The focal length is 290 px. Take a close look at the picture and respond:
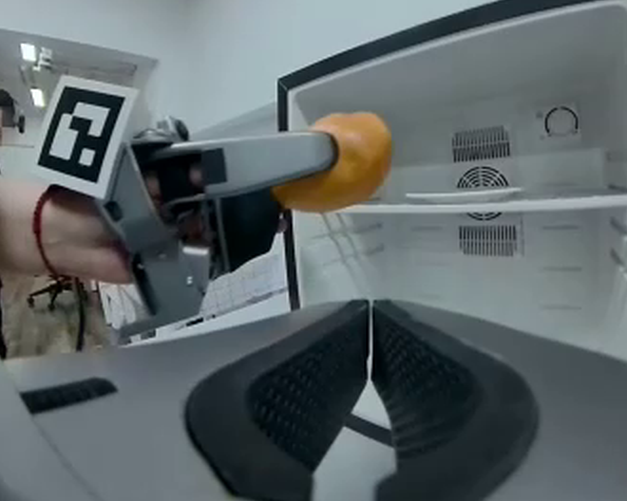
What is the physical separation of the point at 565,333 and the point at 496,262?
0.497 ft

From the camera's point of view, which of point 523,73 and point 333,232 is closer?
point 523,73

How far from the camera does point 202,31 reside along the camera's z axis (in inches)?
67.54

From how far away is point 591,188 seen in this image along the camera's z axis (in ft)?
0.880

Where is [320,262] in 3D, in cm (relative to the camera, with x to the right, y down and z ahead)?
(0.9, 1.7, 40.2)

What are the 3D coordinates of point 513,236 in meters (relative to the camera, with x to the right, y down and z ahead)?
(0.289, -0.006, 0.363)

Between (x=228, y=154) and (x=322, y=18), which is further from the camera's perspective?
(x=322, y=18)

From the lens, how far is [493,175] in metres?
0.356

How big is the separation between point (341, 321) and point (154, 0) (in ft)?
9.521

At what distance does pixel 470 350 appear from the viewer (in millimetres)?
75

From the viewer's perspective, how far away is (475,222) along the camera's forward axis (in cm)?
39.8

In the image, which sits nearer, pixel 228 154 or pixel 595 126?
pixel 228 154

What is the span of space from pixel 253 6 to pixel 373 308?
1889 mm

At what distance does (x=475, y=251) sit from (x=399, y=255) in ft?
0.446

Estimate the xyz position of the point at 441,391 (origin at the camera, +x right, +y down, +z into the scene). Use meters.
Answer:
(0.034, 0.042, 0.078)

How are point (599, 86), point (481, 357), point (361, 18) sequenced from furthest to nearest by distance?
point (361, 18)
point (599, 86)
point (481, 357)

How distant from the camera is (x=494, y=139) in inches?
13.50

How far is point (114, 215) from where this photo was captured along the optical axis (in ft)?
0.491

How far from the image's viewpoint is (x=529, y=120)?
0.301m

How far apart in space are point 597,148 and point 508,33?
9.35 inches

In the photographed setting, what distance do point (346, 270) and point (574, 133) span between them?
38.3 cm

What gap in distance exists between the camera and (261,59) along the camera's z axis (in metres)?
1.307

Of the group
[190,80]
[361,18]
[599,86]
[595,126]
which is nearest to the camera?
[599,86]
